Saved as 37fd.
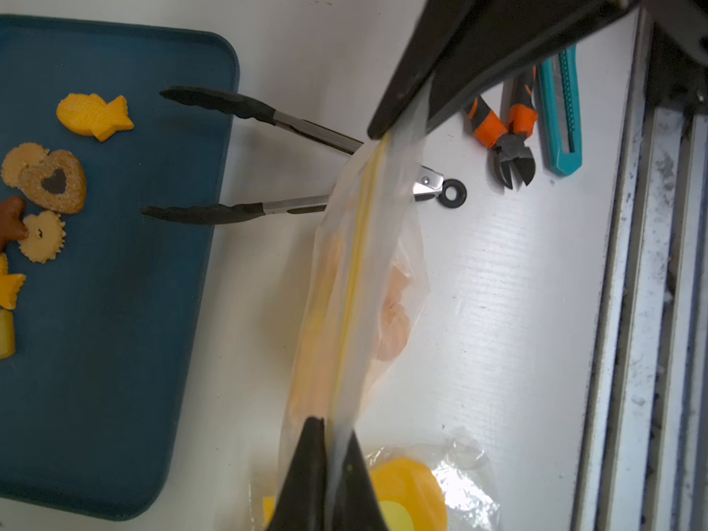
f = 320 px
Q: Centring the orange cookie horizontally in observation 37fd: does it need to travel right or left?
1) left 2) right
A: 2)
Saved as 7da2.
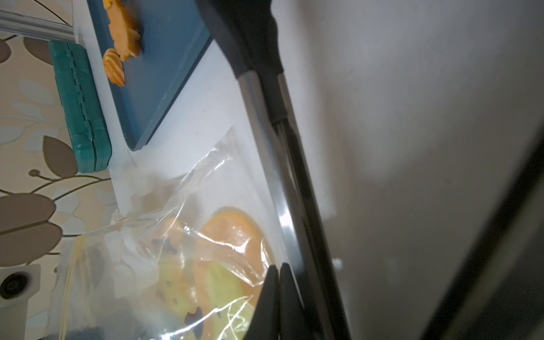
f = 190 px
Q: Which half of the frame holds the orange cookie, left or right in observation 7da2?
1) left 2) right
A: 1)
